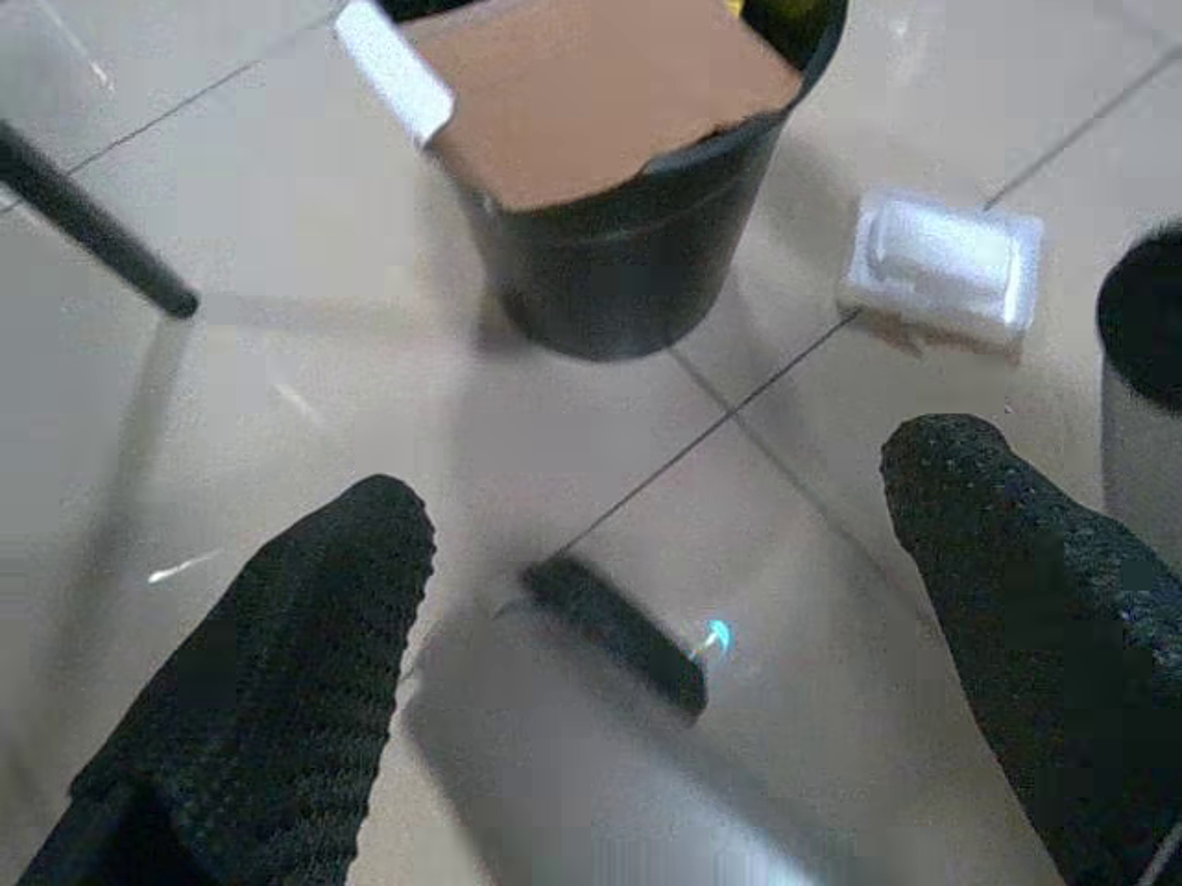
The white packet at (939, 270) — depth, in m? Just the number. 0.596
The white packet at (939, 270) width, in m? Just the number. 0.104
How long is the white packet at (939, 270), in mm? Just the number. 147
